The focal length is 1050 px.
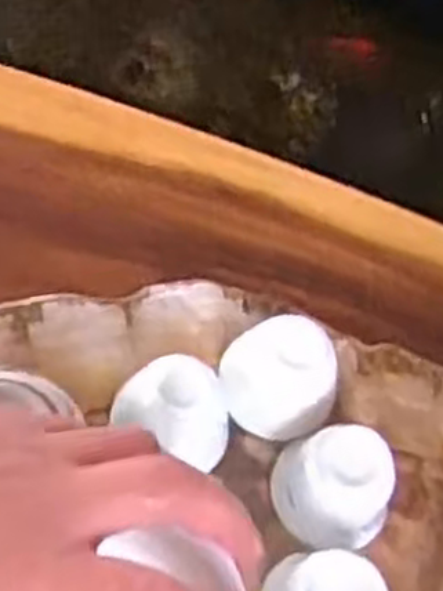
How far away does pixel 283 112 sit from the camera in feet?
2.589

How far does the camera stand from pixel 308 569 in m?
0.437

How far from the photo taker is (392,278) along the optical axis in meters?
0.599

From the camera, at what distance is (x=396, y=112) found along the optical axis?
77.7cm

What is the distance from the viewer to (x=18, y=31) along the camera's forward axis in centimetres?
82.9

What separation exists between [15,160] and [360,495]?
276mm

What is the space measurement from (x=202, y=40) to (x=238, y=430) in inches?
14.74

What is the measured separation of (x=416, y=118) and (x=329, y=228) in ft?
0.669

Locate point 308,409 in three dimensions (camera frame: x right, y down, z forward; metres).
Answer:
(0.037, 0.049, 0.476)

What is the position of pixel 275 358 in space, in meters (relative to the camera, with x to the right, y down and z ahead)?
(0.022, 0.026, 0.464)

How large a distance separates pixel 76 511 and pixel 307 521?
0.538ft

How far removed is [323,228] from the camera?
0.605 m

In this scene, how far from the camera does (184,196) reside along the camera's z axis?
599 millimetres

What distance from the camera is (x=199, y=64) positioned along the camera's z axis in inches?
30.42

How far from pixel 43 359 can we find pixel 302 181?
202 mm

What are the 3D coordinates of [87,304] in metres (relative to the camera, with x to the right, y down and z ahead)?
(-0.064, 0.004, 0.501)

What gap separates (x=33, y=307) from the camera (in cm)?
49.8

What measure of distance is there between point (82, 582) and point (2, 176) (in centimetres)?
32.8
